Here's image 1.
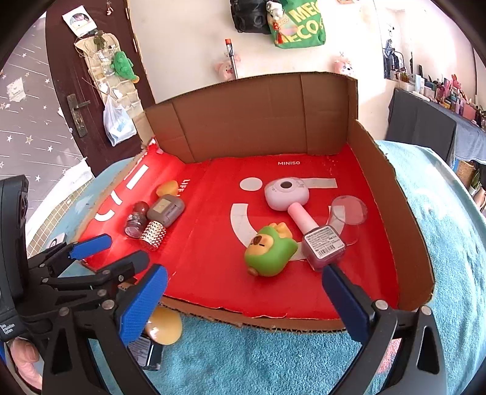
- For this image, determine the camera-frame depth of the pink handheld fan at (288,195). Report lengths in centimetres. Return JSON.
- {"answer_cm": 20.4}
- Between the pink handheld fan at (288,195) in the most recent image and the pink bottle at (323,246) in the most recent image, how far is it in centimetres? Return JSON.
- {"answer_cm": 7.5}
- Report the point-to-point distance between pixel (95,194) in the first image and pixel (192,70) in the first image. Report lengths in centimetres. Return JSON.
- {"answer_cm": 112.9}
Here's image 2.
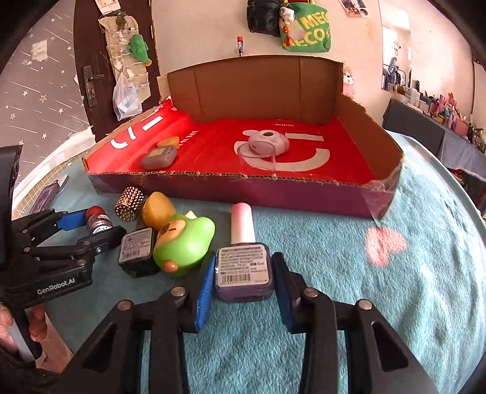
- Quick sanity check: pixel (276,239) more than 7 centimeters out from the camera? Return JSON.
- {"answer": true}
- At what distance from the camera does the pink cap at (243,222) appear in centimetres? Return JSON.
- {"answer_cm": 13.4}
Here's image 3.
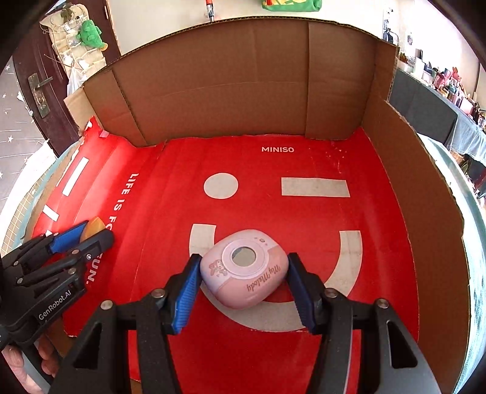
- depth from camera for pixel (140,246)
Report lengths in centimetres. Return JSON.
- {"answer_cm": 14.2}
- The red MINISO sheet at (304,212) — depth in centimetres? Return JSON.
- {"answer_cm": 14.9}
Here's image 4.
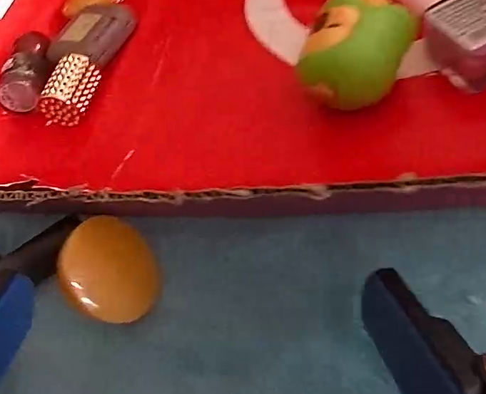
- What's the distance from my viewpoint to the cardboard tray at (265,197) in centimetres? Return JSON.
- {"answer_cm": 11.1}
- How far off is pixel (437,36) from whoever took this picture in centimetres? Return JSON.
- {"answer_cm": 14.6}
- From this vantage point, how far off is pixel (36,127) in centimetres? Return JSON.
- {"answer_cm": 22.3}
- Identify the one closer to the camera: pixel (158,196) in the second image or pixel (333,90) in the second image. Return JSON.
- {"answer": "pixel (158,196) in the second image"}
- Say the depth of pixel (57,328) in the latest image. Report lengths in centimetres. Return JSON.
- {"answer_cm": 15.5}
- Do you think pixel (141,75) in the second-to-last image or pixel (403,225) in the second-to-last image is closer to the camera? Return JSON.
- {"answer": "pixel (403,225) in the second-to-last image"}
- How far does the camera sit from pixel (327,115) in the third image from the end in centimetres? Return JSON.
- {"answer_cm": 30.3}
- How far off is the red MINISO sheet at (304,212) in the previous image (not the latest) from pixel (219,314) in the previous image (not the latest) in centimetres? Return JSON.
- {"answer_cm": 10.3}
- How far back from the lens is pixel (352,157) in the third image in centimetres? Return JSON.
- {"answer_cm": 17.0}
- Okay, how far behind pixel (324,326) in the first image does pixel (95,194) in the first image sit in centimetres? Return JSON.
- {"answer_cm": 31.1}
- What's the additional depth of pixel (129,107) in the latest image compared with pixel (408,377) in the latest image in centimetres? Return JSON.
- {"answer_cm": 11.7}
